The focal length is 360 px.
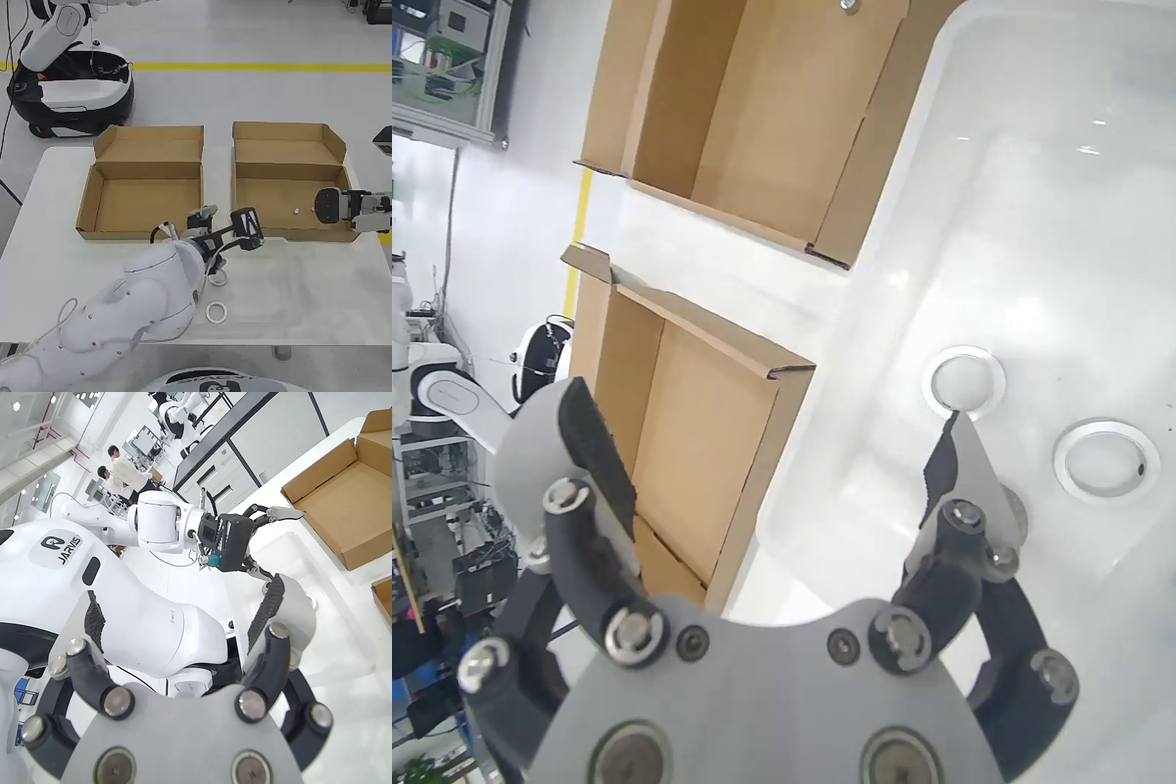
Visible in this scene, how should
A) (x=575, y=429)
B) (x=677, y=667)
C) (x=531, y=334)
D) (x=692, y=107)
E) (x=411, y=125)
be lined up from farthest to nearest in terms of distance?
(x=411, y=125), (x=531, y=334), (x=692, y=107), (x=575, y=429), (x=677, y=667)

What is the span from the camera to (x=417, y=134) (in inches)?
77.79

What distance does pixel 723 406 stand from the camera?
1.192ft

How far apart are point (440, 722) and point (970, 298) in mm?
5788

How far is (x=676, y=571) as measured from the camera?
40.8cm

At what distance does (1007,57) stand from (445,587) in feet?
13.716

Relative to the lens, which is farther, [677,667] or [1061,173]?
[1061,173]

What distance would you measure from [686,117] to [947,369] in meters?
0.323

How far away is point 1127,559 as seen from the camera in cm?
19.8

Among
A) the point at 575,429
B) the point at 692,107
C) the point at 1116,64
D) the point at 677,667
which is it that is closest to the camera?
the point at 677,667

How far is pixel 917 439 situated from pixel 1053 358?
0.096 meters

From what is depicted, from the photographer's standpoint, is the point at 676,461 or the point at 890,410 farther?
the point at 676,461

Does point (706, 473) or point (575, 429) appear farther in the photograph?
point (706, 473)

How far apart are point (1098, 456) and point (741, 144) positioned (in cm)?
36.2

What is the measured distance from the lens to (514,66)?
196.1 centimetres

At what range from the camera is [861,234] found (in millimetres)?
261

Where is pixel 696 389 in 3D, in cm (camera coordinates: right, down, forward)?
(-9.5, -0.3, 38.4)

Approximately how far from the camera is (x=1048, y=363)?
214 millimetres

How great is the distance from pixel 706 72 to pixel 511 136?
107.37 inches

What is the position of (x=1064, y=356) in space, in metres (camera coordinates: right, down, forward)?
(0.164, -0.021, 0.209)

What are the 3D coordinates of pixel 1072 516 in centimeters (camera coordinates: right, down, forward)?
(17.5, 7.6, 21.2)

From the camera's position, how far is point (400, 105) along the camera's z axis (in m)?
1.654

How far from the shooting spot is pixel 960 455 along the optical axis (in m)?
0.102
